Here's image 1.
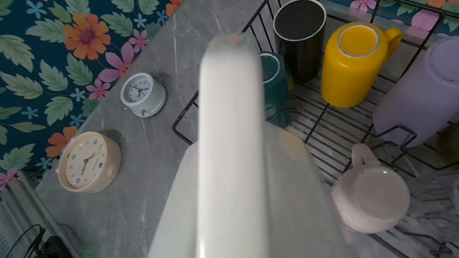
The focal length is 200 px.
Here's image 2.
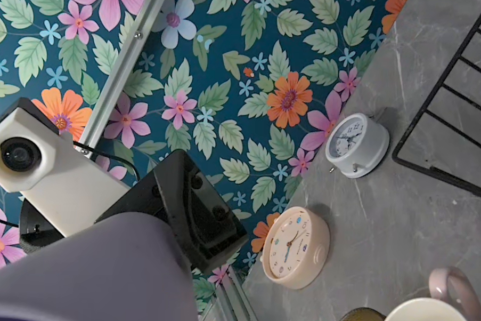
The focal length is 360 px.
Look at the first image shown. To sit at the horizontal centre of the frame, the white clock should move right.
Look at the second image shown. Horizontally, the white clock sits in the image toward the right.
